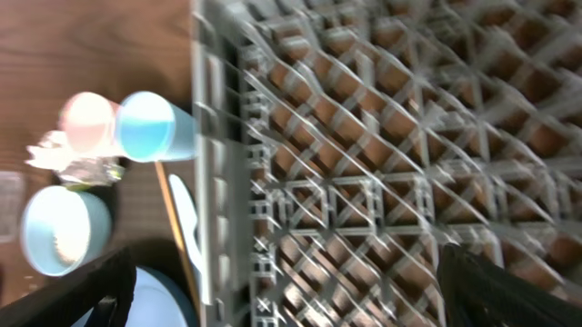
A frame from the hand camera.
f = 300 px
### Please report the distance between the lens and pixel (x=70, y=47). In m, please.
0.484 m

### If you stretched a string from pixel (x=104, y=236) straight to pixel (x=195, y=48), how long would it be, in m?
0.300 m

### Does the gap between the lens and pixel (x=104, y=236) exceed 0.72 m?
no

### Checking: how far is pixel (x=42, y=183) from my camera right now, in m?
0.475 m

